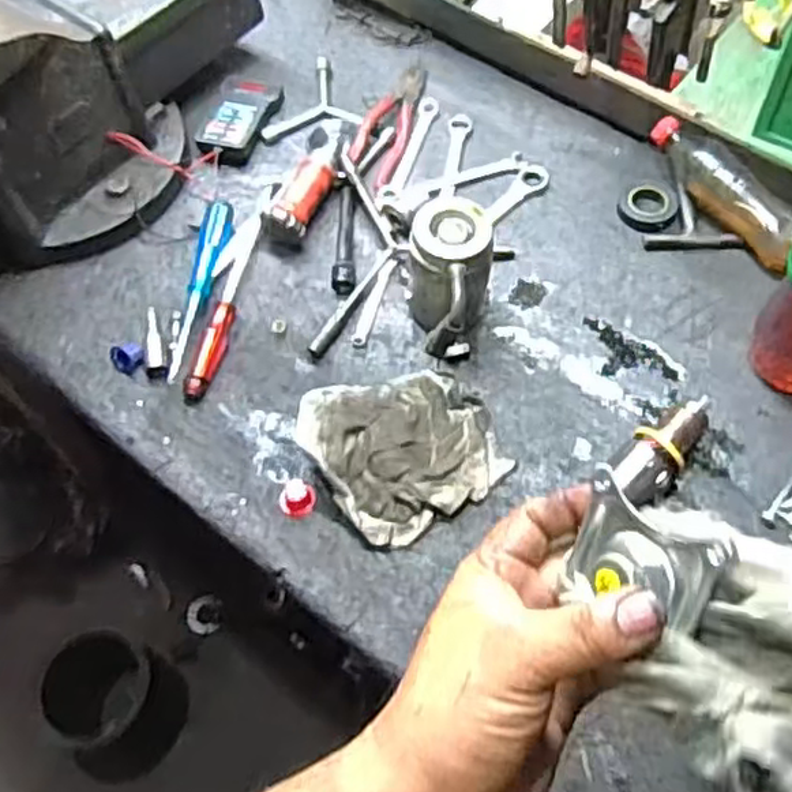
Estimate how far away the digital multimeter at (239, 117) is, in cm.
97.4
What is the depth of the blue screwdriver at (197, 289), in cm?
84.2
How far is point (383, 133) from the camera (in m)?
0.959
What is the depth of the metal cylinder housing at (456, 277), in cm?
77.9
